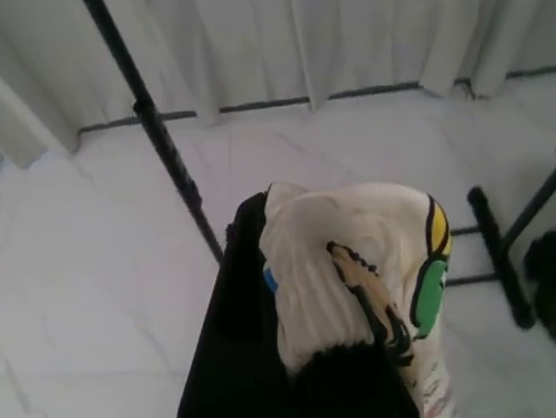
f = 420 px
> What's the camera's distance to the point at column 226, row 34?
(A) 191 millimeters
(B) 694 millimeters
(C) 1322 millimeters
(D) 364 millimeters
C
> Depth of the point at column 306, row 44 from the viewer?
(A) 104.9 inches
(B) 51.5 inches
B
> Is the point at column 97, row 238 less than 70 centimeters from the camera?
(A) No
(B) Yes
A
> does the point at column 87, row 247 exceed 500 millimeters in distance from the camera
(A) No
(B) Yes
B
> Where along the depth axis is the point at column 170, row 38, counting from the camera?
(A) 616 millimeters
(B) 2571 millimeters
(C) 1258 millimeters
C
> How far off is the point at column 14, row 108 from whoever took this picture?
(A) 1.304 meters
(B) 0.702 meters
A
